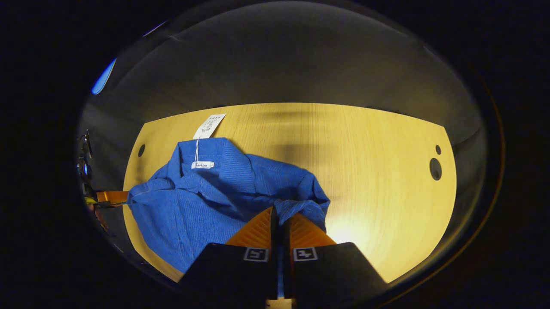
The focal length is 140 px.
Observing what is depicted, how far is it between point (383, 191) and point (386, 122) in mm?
165

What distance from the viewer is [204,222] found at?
0.16 metres

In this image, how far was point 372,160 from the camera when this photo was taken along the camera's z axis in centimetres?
19.6

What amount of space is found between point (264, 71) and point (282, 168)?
0.597 feet

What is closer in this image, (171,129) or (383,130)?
(383,130)

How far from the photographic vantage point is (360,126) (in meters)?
0.22

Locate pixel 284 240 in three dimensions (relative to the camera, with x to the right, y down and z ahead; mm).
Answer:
(6, 68, 83)

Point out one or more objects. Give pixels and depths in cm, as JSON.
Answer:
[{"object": "garment", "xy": [206, 197], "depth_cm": 19.0}]

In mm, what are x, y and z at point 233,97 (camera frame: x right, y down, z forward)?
(-95, -150, 264)

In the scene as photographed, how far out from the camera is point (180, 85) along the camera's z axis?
199 millimetres

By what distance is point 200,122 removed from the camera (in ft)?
0.98

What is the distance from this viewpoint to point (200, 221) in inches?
6.49

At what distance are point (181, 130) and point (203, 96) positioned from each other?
13.4 centimetres

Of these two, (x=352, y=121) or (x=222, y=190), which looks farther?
(x=352, y=121)

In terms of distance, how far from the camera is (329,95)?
0.23 meters

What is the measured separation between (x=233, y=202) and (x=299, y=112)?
0.726 feet

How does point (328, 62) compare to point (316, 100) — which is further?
point (316, 100)

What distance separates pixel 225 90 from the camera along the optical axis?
237 millimetres
